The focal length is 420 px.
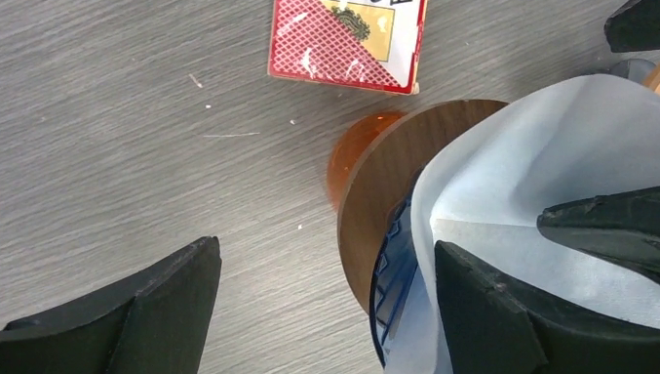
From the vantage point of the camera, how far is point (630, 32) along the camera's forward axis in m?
0.14

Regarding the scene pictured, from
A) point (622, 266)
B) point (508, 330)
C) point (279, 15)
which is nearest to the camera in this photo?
point (508, 330)

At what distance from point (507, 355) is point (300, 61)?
21.3 cm

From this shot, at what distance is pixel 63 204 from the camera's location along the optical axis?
0.926ft

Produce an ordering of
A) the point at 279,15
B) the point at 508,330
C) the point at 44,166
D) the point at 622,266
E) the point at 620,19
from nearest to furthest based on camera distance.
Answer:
the point at 508,330 → the point at 622,266 → the point at 620,19 → the point at 279,15 → the point at 44,166

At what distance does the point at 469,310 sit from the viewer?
0.11m

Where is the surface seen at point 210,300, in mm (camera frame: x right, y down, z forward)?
(-39, 37, 137)

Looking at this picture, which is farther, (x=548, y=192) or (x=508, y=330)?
(x=548, y=192)

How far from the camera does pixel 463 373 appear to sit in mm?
112

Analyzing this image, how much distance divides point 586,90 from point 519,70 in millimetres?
209

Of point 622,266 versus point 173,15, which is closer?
point 622,266

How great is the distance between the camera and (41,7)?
25.9 centimetres

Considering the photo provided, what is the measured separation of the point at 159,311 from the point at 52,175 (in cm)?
23.5

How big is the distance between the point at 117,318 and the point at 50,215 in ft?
0.83

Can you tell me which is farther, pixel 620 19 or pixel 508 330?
pixel 620 19

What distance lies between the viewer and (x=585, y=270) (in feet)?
0.41

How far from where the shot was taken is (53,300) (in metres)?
0.29

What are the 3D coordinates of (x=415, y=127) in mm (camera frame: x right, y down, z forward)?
(30, -21, 149)

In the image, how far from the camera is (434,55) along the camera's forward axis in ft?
0.93

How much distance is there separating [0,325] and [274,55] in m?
0.27

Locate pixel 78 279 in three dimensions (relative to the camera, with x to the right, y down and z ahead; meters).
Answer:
(-0.176, 0.065, 0.293)

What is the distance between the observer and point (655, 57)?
0.975 ft

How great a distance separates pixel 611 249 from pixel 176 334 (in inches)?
4.53
